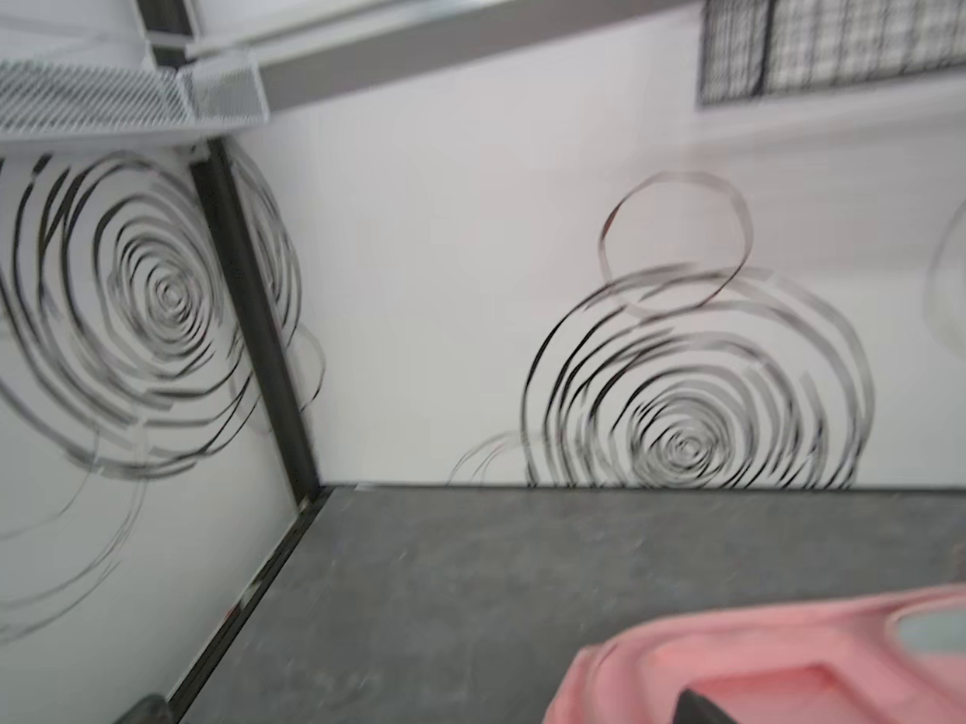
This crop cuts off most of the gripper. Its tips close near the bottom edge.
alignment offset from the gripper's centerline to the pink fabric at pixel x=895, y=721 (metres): right by 0.19; down by 0.11
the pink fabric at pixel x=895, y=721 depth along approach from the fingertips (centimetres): 7
